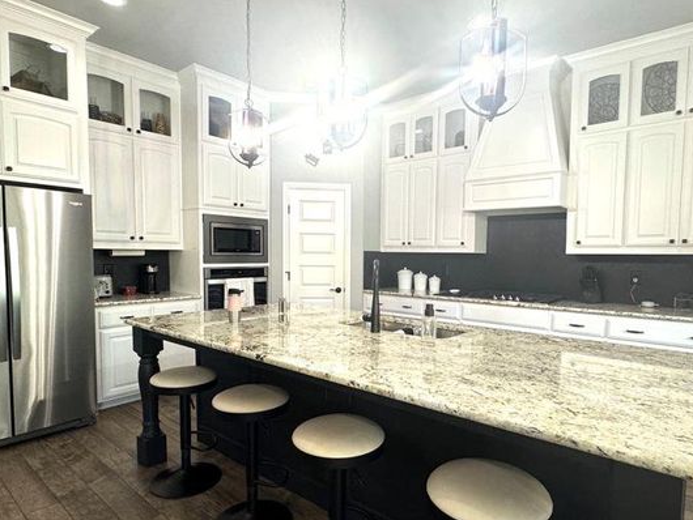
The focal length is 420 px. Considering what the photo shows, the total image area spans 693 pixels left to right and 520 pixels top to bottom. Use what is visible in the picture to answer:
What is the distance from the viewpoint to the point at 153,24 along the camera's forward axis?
128 inches

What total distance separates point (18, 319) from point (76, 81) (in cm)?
180

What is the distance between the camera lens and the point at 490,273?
421 centimetres

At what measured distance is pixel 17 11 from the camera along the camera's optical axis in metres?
3.04

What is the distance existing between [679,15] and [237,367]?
12.2 feet

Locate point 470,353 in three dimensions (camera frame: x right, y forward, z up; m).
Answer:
(0.50, 1.63, -0.38)

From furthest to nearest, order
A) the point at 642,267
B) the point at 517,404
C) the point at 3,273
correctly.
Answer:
the point at 642,267
the point at 3,273
the point at 517,404

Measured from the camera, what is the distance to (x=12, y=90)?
9.85ft

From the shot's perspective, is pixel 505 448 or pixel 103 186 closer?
pixel 505 448

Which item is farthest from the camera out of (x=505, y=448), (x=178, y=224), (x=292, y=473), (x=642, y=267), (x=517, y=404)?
(x=178, y=224)

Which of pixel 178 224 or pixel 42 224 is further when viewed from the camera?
pixel 178 224

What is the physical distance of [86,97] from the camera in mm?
3403

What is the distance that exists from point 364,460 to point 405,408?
0.22m

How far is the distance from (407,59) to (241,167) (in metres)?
1.89

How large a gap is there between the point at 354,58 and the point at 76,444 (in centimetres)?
356

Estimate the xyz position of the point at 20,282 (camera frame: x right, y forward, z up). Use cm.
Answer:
(-210, 281, -16)

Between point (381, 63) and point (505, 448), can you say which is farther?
point (381, 63)

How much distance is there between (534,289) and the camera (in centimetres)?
391

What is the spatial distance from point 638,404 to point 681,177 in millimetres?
2683

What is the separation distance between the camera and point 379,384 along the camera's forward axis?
48.3 inches

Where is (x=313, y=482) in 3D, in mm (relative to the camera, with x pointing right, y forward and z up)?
(-167, 2109, -1172)

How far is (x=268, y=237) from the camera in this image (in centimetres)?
466

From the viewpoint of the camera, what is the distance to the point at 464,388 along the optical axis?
118 cm
